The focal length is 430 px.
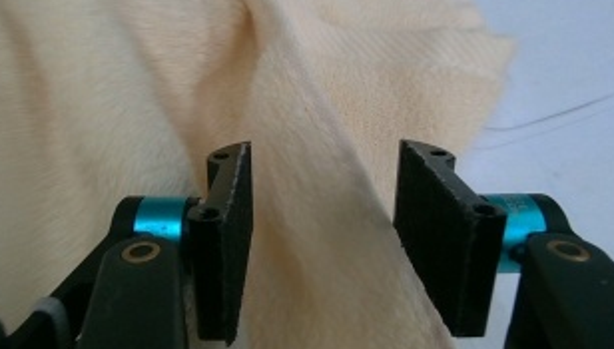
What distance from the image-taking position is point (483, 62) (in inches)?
7.43

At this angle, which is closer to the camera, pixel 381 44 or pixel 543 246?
pixel 543 246

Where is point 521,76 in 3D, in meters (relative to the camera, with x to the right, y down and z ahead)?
(0.091, -0.042, 0.189)

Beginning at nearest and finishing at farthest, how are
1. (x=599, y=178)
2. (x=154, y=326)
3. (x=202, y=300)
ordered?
1. (x=154, y=326)
2. (x=202, y=300)
3. (x=599, y=178)

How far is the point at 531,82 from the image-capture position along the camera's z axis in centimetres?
18.8

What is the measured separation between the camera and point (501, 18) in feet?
0.655

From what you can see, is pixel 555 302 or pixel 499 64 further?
pixel 499 64

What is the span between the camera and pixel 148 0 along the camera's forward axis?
15.9 centimetres

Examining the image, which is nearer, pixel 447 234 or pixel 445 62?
pixel 447 234

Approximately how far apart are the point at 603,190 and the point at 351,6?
12.5 cm

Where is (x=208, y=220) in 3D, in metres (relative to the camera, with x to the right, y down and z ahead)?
(-0.016, 0.008, 0.071)

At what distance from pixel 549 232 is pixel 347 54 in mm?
123

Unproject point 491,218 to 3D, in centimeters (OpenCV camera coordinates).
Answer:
(3.0, 0.7, 7.3)

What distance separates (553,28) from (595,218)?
0.089 m

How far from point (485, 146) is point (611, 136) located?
0.055 m

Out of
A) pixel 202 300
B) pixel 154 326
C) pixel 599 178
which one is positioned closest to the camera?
pixel 154 326

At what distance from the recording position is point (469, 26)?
0.195 m

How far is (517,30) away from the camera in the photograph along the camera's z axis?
7.80 inches

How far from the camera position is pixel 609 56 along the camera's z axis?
0.199 meters

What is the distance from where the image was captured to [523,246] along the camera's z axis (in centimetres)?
7.7

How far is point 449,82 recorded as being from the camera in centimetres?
18.3

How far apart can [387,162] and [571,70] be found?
9.8cm
